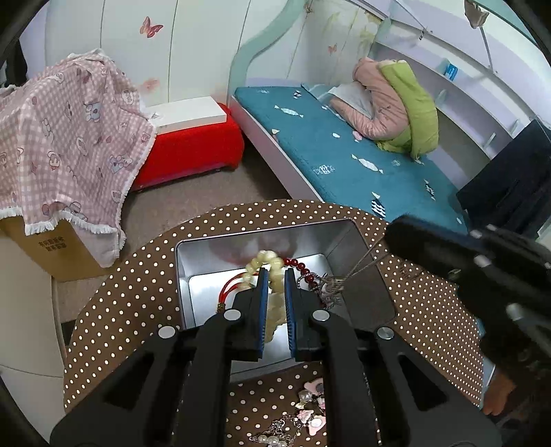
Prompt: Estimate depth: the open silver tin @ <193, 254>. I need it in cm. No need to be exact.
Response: 15

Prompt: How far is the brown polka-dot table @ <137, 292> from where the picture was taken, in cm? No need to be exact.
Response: 16

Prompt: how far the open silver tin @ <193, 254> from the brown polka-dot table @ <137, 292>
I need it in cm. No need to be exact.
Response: 8

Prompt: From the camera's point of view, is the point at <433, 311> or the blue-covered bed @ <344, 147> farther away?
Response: blue-covered bed @ <344, 147>

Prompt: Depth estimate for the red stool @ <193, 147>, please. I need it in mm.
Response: 985

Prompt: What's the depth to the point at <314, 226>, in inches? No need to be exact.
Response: 6

